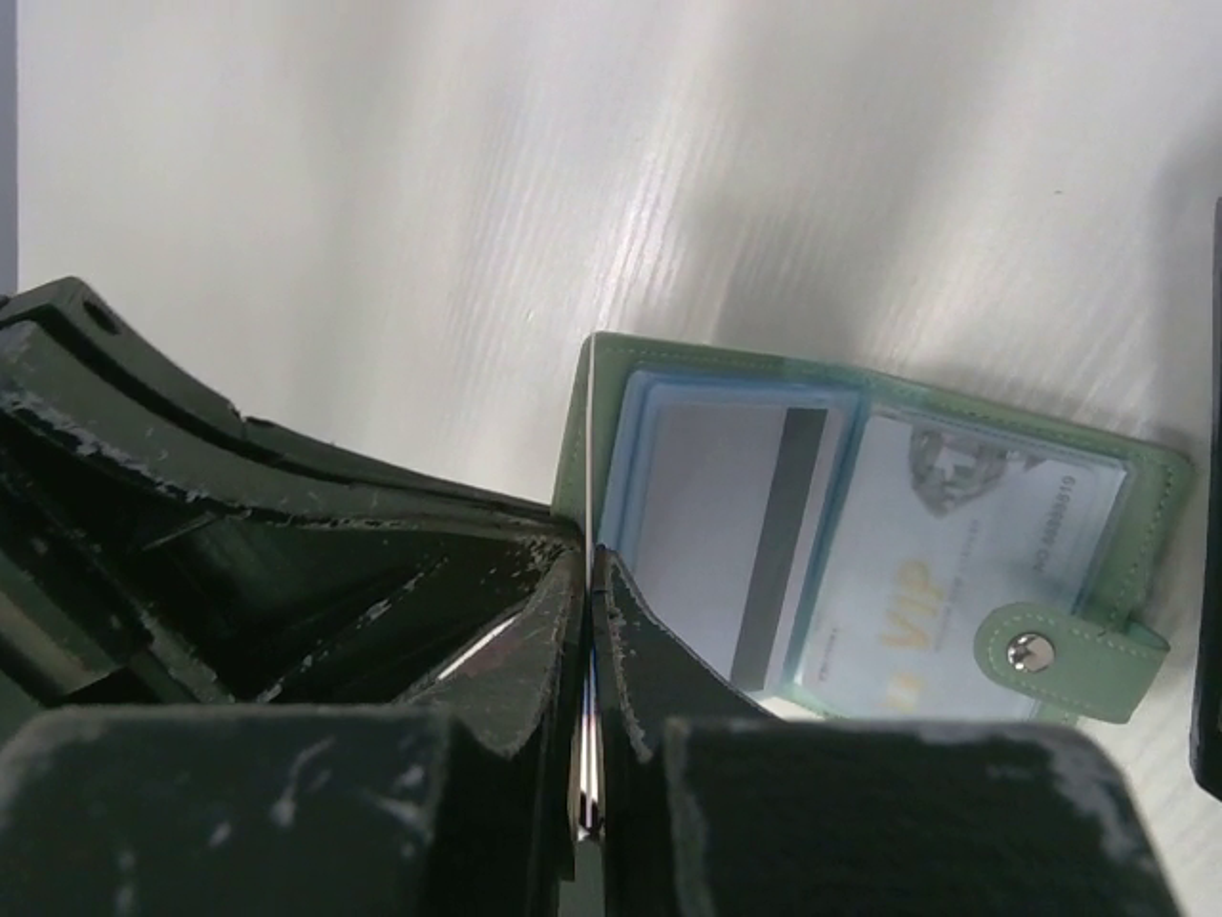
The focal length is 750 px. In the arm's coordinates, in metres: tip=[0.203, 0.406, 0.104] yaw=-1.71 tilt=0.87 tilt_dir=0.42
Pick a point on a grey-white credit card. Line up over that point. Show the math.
Grey-white credit card: at (697, 518)
Where the gripper would land: (693, 520)
Gap right in the image ≈ 0.000 m
Gap up in the image ≈ 0.000 m
Image right, in the arm's axes = (cos(yaw), sin(yaw)) = (cos(-1.71), sin(-1.71)) = (-0.139, -0.990)
Image up, in the arm's axes = (-sin(yaw), cos(yaw)) = (0.990, -0.139)
Move = gap right * image right + gap up * image up = 0.000 * (-0.139, -0.990) + 0.000 * (0.990, -0.139) = (0.000, 0.000) m
Target = tip + move = (0.203, 0.406) + (0.000, 0.000) = (0.203, 0.406) m
Distance to move = sqrt(0.000^2 + 0.000^2) = 0.000 m
Already lined up (within 0.02 m)? 0.000 < 0.02, so yes
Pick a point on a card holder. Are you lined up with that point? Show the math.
Card holder: at (869, 396)
Where the gripper would land: (693, 520)
Gap right in the image ≈ 0.033 m
Gap up in the image ≈ 0.031 m
Image right, in the arm's axes = (cos(yaw), sin(yaw)) = (cos(-1.71), sin(-1.71)) = (-0.139, -0.990)
Image up, in the arm's axes = (-sin(yaw), cos(yaw)) = (0.990, -0.139)
Move = gap right * image right + gap up * image up = 0.033 * (-0.139, -0.990) + 0.031 * (0.990, -0.139) = (0.026, -0.037) m
Target = tip + move = (0.203, 0.406) + (0.026, -0.037) = (0.229, 0.369) m
Distance to move = sqrt(0.026^2 + (-0.037)^2) = 0.045 m
Lined up (within 0.02 m)? 0.045 >= 0.02, so no
